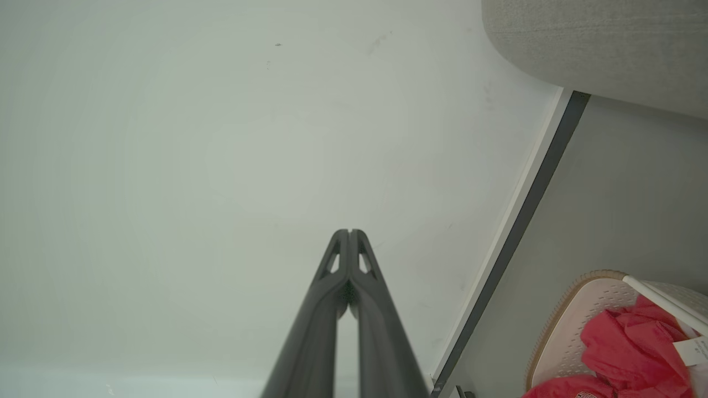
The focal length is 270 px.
Seen from the camera, the surface at <238, 153> lies at a depth of 51 cm.
Of the two, the surface at <578, 190> and the surface at <227, 294>, the one nearest the camera is the surface at <578, 190>.
The depth of the surface at <476, 297> is 71 cm.
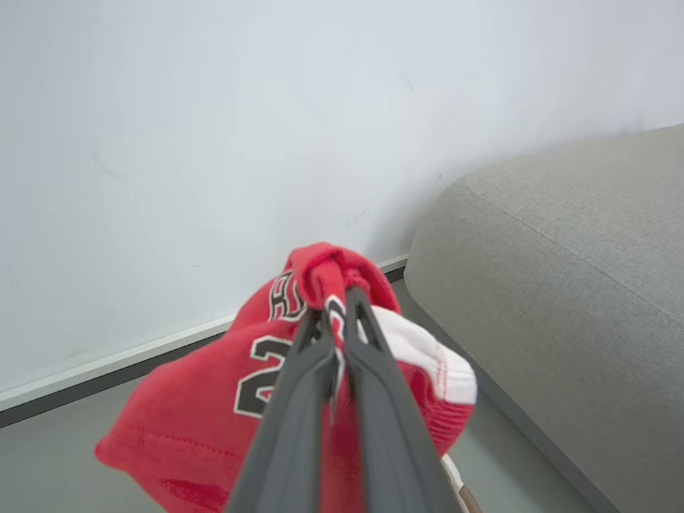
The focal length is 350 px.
Seen from the camera, the surface at <61, 247> lies at a depth of 36 cm.
Of the two, the surface at <572, 291> and the surface at <472, 134>, the one nearest the camera is the surface at <572, 291>.
The depth of the surface at <498, 211> is 47 cm.
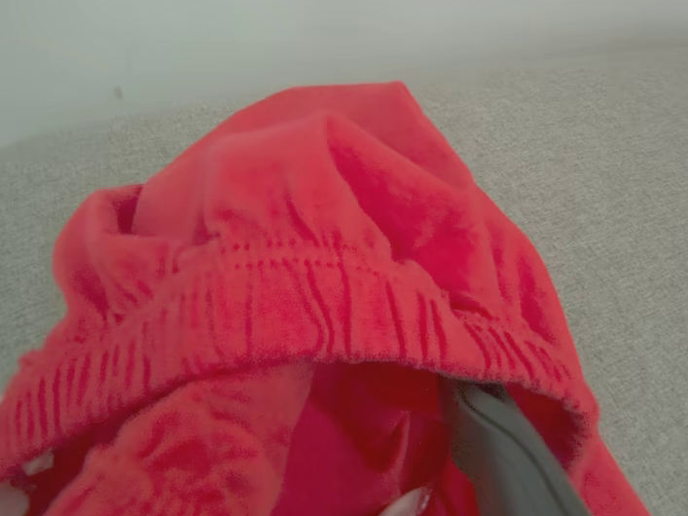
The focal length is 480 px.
Seen from the camera, the surface at <664, 432> lies at a depth of 18 cm.
Of the two, the surface at <62, 121> and the surface at <669, 169>, the one nearest the camera is the surface at <669, 169>.
The depth of the surface at <665, 263> is 22 cm.
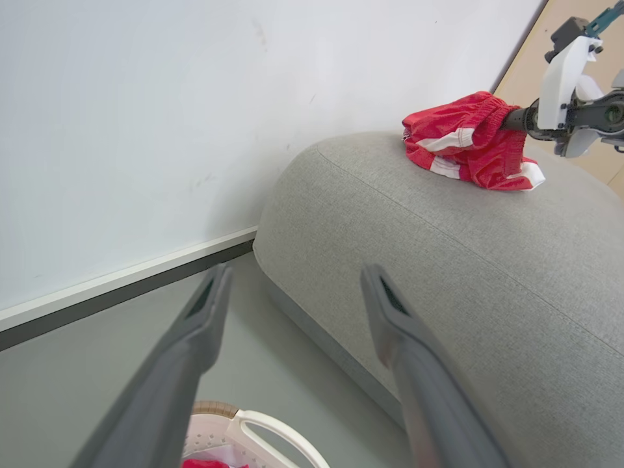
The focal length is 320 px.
Seen from the camera, the surface at <580, 263> lies at a depth of 37 cm.
Of the two, the surface at <190, 176> and the surface at <467, 324>, the one nearest the camera is the surface at <467, 324>.
The depth of the surface at <102, 58> is 27 cm.
